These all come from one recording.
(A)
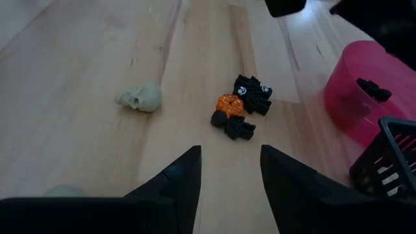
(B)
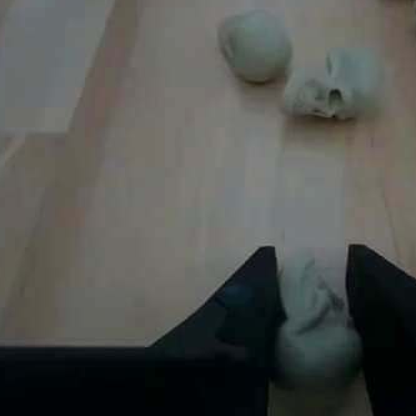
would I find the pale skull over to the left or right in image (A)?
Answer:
left
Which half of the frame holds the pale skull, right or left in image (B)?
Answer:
right
